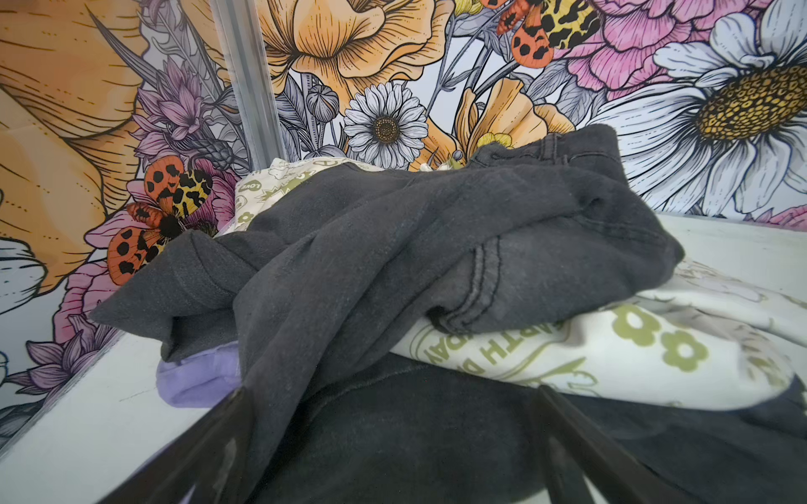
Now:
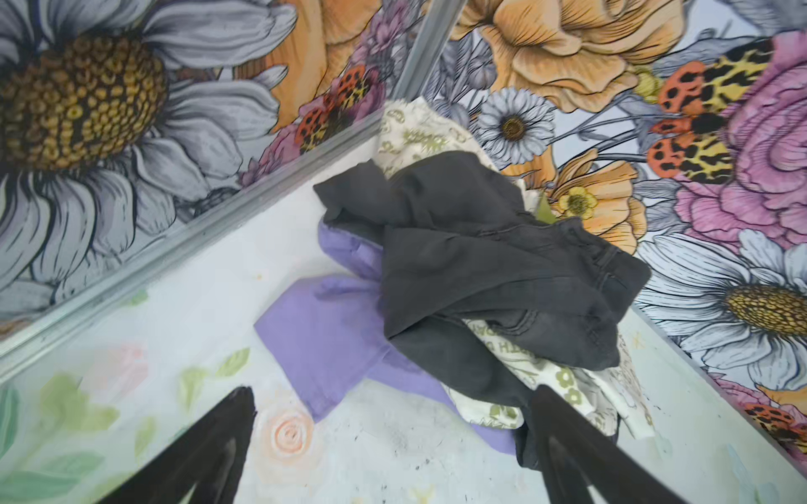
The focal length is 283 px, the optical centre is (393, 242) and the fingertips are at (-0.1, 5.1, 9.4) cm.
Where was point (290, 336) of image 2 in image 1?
out of view
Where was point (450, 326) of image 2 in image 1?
[387, 386]
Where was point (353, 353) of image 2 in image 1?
out of view
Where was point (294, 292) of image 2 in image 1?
out of view
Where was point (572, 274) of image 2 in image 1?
[510, 165]
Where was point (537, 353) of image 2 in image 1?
[555, 317]
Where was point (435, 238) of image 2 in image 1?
[283, 255]
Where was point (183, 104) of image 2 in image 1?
out of view
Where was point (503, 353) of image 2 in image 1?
[499, 362]
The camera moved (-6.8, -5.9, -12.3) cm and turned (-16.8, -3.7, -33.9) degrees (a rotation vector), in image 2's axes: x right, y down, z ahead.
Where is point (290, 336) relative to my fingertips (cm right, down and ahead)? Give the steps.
Same point in image 1: out of view, so can't triangulate
Estimated depth ≈ 27.1 cm
Right of the camera ≈ -9.8 cm
Down from the camera ≈ 8.4 cm
Offset = (right, down, depth) − fingertips = (-9.8, 8.4, 27.1) − (-0.1, 5.1, 9.4) = (-9.7, 3.3, 17.7) cm
Would closing now pinch that exact spot? no
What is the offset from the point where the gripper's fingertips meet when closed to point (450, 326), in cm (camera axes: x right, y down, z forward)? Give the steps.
Same point in image 1: (387, 386)
Lens distortion: small
Corrected for the turn = (387, 386) rotated by (16.8, 3.7, 33.9) degrees = (355, 277)
Shift in x = 355 − 450 = -95 px
Pixels from centre = 355 − 393 = -38 px
Depth = (focal length × move right − pixels from centre × move ahead) ÷ shift = (283 × (-6.8) − (-38) × (-12.3)) ÷ (-95) = (-1924.4 − 467.4) ÷ (-95) = -2391.8 ÷ (-95) = 25.2 cm
Right of the camera ≈ 5.1 cm
Down from the camera ≈ 7.0 cm
Offset = (right, down, depth) − fingertips = (5.1, 7.0, 25.2) − (-0.1, 5.1, 9.4) = (5.2, 1.9, 15.8) cm
Would closing now pinch that exact spot? no
